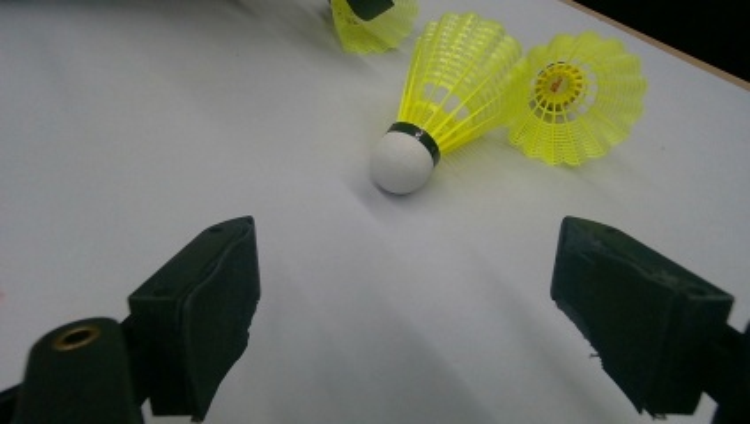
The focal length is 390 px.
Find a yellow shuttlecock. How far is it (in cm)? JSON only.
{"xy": [467, 53], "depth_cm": 16.7}
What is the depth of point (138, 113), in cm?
18.2
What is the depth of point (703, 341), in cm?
6.4
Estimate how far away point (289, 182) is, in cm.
16.6
